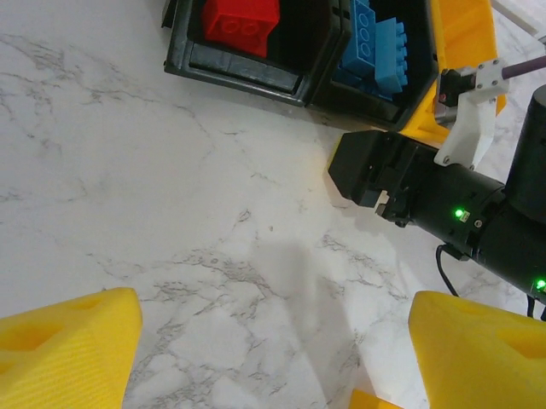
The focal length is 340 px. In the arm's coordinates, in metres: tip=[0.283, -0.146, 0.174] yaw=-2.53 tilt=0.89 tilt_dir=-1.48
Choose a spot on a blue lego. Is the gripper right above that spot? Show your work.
Blue lego: at (391, 38)
Spot straight below the gripper: (155, 289)
Gap right in the picture: about 0.181 m
Gap up in the picture: about 0.230 m
Picture right, in the arm's axes = (cos(yaw), sin(yaw)) = (cos(-2.53), sin(-2.53)) = (-0.819, -0.574)
Picture up, in the arm's axes = (-sin(yaw), cos(yaw)) = (0.574, -0.819)
Move = gap right * picture right + gap up * picture up = 0.181 * (-0.819, -0.574) + 0.230 * (0.574, -0.819) = (-0.016, -0.292) m
Goal = tip + move = (0.283, -0.146) + (-0.016, -0.292) = (0.267, -0.438) m
Length of the move = sqrt((-0.016)^2 + (-0.292)^2) = 0.292 m
Lined up (within 0.02 m)? 0.292 >= 0.02, so no
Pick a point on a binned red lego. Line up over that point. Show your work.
Binned red lego: at (241, 25)
Spot straight below the gripper: (155, 289)
Gap right in the picture: about 0.034 m
Gap up in the picture: about 0.189 m
Picture right, in the arm's axes = (cos(yaw), sin(yaw)) = (cos(-2.53), sin(-2.53)) = (-0.819, -0.574)
Picture up, in the arm's axes = (-sin(yaw), cos(yaw)) = (0.574, -0.819)
Move = gap right * picture right + gap up * picture up = 0.034 * (-0.819, -0.574) + 0.189 * (0.574, -0.819) = (0.081, -0.174) m
Goal = tip + move = (0.283, -0.146) + (0.081, -0.174) = (0.364, -0.320) m
Length of the move = sqrt(0.081^2 + (-0.174)^2) = 0.192 m
Lined up before moving (within 0.02 m)? 0.192 >= 0.02, so no
